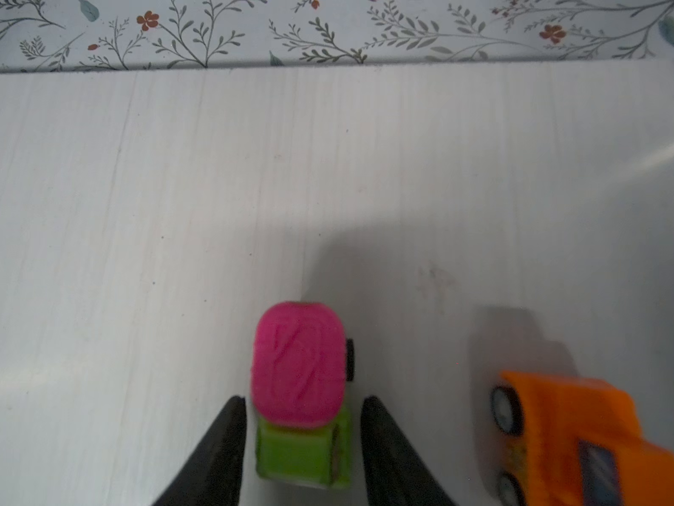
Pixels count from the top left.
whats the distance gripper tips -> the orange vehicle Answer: 7.3 centimeters
